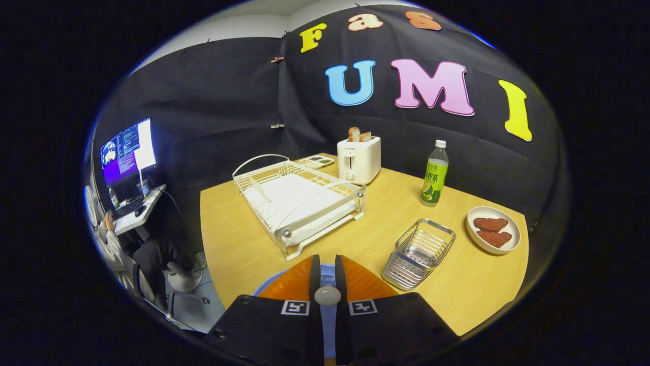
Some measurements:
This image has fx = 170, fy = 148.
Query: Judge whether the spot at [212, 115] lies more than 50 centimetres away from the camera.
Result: yes
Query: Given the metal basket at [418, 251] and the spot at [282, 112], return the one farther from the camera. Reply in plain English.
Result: Between the metal basket at [418, 251] and the spot at [282, 112], the one lying at greater depth is the spot at [282, 112].
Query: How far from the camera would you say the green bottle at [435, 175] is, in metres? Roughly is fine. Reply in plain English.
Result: In camera coordinates, the green bottle at [435, 175] has a depth of 0.37 metres.
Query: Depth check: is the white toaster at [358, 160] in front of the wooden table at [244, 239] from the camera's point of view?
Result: no
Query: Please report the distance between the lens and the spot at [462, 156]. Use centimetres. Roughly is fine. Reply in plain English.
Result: From the lens, the spot at [462, 156] is about 49 centimetres away.
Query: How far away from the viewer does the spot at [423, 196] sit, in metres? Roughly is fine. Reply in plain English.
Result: The distance from the camera to the spot at [423, 196] is 0.42 metres.
